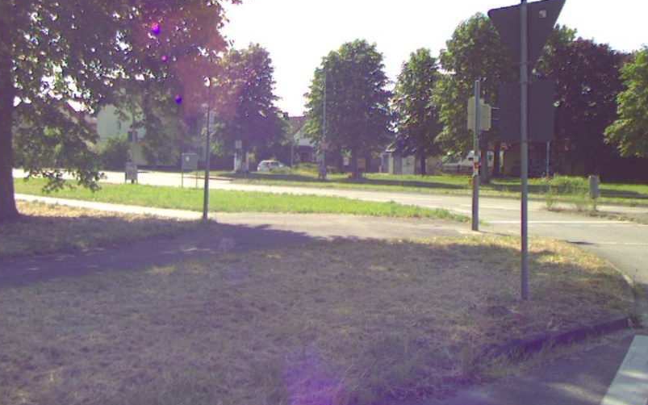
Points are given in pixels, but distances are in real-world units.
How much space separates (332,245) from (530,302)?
620cm

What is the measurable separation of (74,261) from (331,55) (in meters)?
53.0

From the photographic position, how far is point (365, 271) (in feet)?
35.3

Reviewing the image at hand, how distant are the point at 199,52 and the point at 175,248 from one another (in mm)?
7564

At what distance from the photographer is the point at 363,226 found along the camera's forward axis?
1923cm

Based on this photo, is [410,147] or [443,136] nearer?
[443,136]

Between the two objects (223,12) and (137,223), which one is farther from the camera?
(223,12)

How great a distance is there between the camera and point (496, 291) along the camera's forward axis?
28.6ft

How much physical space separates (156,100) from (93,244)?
6.60m

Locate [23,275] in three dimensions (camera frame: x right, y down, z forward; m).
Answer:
(-4.14, 0.98, 10.63)

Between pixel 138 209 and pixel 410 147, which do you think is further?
pixel 410 147

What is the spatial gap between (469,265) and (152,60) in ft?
36.6

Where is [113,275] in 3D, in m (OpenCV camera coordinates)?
(-2.71, 0.91, 10.06)

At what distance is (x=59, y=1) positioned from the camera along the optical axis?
1464 centimetres

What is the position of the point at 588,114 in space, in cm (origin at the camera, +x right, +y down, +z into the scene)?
(2165, -713, 7092)

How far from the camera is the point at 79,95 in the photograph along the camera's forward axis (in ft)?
64.5

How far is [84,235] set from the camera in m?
15.5

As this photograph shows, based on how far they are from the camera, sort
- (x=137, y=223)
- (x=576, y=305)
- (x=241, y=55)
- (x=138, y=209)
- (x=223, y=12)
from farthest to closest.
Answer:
(x=241, y=55) > (x=138, y=209) > (x=223, y=12) > (x=137, y=223) > (x=576, y=305)

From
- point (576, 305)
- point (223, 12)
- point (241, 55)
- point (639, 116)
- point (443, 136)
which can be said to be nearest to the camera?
point (576, 305)

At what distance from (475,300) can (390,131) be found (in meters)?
57.6

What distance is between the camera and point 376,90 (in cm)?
6225

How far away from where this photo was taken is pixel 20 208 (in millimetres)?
23494

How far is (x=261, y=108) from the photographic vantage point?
68.6 metres
